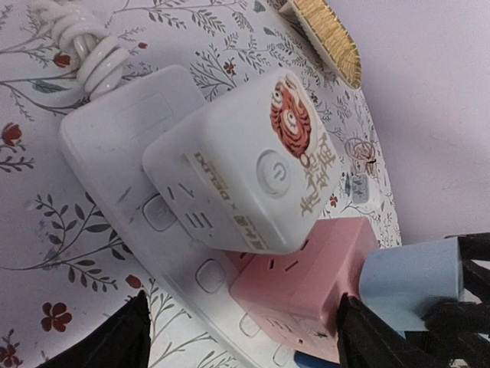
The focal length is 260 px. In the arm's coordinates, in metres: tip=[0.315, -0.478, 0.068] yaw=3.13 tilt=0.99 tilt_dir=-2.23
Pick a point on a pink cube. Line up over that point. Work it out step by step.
Pink cube: pixel (289, 293)
Going straight down, the gripper lands at: (196, 300)
Gap right in the picture ≈ 0.021 m
Gap up in the picture ≈ 0.006 m
Picture right, in the arm's axes = (cos(yaw), sin(yaw)) = (cos(3.13), sin(3.13)) = (-1.000, 0.012)
Picture up, in the arm's axes = (-sin(yaw), cos(yaw)) = (-0.012, -1.000)
Move = gap right * picture right + gap up * picture up = 0.021 * (-1.000, 0.012) + 0.006 * (-0.012, -1.000) = (-0.021, -0.006) m
Goal = tip + move = (0.315, -0.478) + (-0.021, -0.006) = (0.294, -0.484) m
Length of the move = sqrt((-0.021)^2 + (-0.006)^2) = 0.022 m
Lined up before the move (within 0.02 m)? 0.022 >= 0.02, so no
